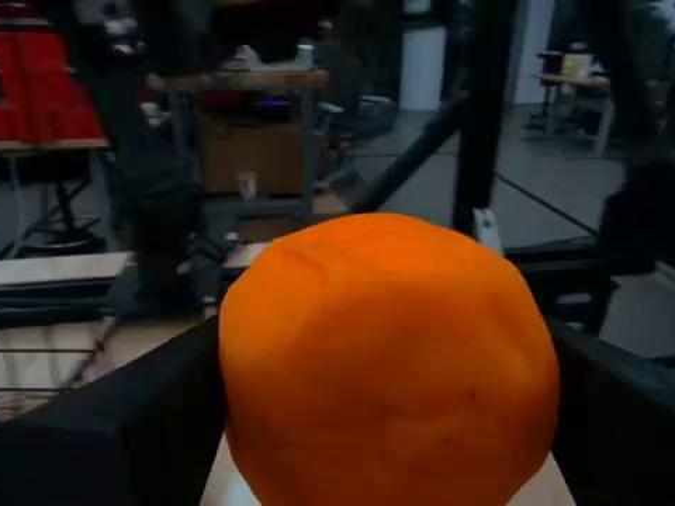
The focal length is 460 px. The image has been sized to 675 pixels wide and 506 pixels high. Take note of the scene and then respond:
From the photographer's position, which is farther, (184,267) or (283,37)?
(184,267)

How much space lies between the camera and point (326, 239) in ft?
0.313

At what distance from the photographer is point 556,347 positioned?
88mm

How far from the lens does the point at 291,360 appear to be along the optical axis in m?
0.082

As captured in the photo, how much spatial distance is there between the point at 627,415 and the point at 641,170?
667 mm

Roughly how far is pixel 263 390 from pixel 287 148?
216.3cm

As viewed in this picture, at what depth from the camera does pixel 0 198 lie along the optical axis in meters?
3.373

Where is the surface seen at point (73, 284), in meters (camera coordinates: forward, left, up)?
(0.549, 0.318, -0.038)

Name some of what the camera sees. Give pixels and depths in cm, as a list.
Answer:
- orange [386,357]: 8.1 cm

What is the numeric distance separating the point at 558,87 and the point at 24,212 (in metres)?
4.390

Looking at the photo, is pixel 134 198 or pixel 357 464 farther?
pixel 134 198

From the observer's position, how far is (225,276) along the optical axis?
0.560 metres

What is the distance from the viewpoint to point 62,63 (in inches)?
65.89

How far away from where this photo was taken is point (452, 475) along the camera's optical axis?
0.085 meters

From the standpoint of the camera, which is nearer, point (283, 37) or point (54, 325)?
point (283, 37)

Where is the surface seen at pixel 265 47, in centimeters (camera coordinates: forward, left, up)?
(23.6, 3.7, 10.6)

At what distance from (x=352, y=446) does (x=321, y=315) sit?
0.026 metres

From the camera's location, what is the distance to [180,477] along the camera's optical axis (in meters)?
0.075
